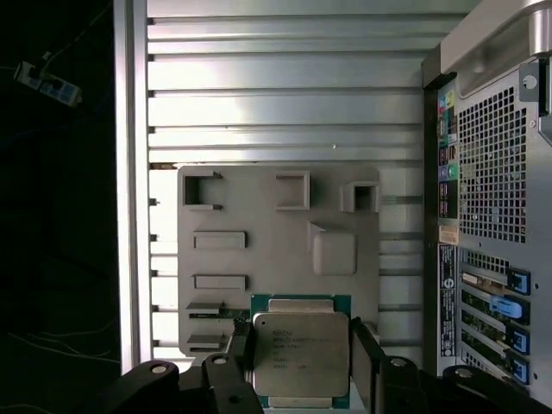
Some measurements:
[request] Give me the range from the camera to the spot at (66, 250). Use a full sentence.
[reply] The distance from the camera to the spot at (66, 250) comes out to 1.203 meters.
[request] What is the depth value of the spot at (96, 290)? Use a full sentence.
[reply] The spot at (96, 290) appears at a camera distance of 1.211 meters.
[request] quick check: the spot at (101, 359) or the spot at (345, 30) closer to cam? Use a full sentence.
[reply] Between the spot at (101, 359) and the spot at (345, 30), the one more in the foreground is the spot at (345, 30).
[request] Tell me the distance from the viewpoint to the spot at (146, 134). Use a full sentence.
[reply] The distance from the camera to the spot at (146, 134) comes out to 0.376 meters.
